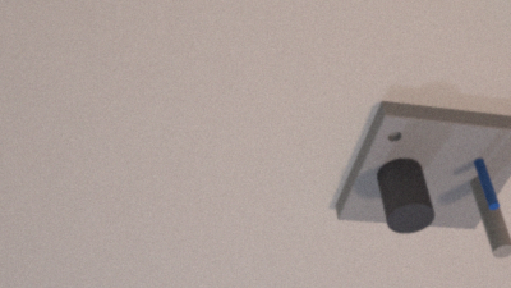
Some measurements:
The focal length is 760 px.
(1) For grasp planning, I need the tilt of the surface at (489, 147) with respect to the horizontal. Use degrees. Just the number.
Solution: 0
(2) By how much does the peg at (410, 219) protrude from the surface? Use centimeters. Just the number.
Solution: 3.0
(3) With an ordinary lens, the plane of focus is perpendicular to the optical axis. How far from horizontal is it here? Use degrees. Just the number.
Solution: 47
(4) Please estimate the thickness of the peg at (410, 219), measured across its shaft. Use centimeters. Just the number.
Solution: 2.4
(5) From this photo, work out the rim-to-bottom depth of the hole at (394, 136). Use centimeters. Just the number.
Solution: 0.4
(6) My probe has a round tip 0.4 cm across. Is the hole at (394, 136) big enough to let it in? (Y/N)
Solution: Y
